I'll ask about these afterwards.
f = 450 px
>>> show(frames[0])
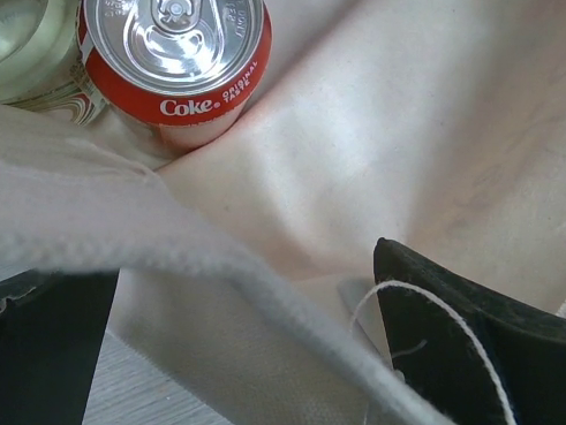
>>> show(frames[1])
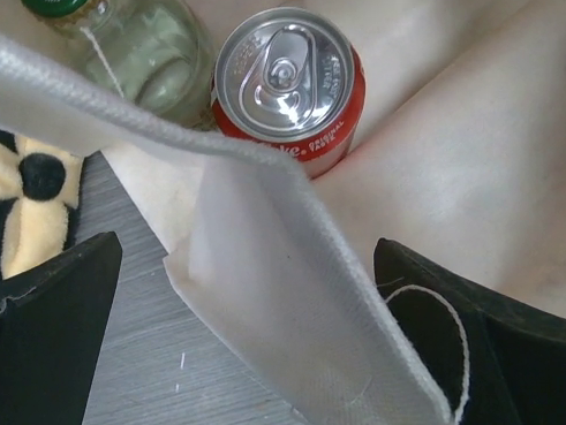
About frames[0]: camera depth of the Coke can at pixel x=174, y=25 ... 5 inches.
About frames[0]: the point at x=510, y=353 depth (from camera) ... 3 inches.
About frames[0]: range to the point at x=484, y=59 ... 10 inches.
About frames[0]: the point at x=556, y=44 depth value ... 10 inches.
